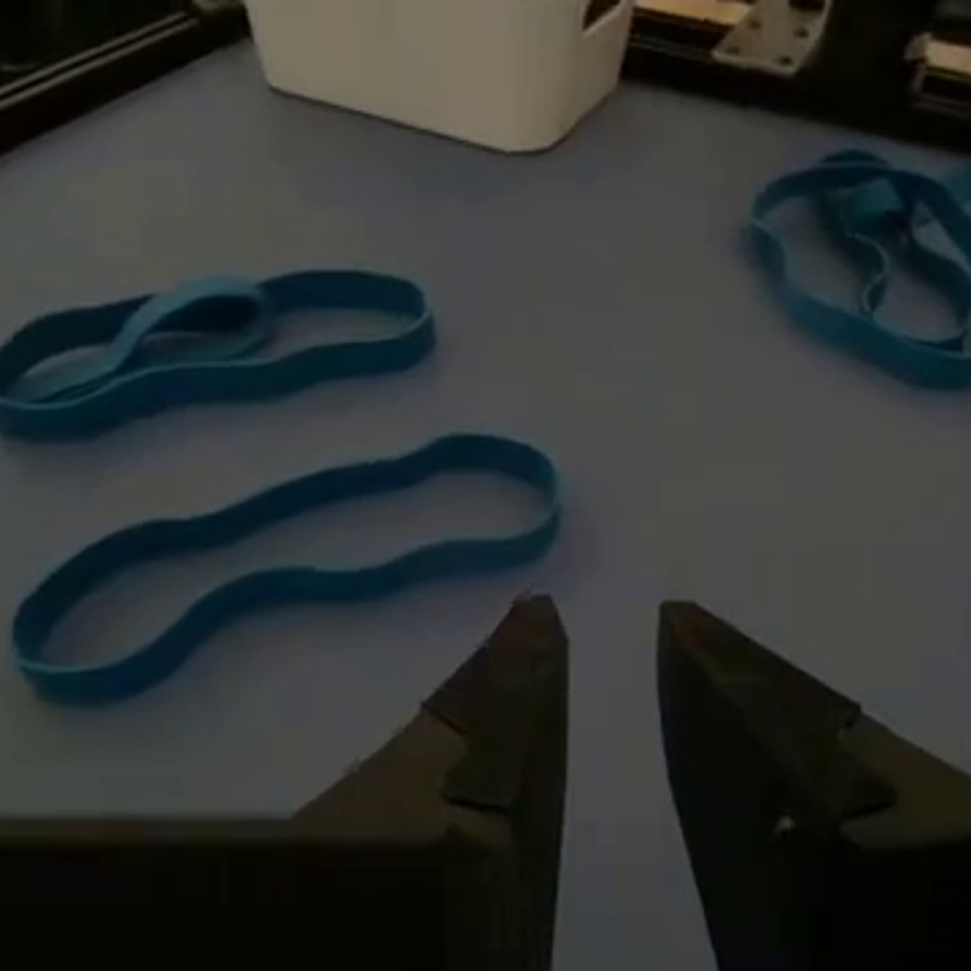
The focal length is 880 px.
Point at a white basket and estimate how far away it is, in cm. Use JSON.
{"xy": [486, 71], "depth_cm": 42.1}
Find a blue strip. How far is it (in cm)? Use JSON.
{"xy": [462, 454], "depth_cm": 28.0}
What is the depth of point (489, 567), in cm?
25.3
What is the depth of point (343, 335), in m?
0.328
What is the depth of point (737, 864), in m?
0.078
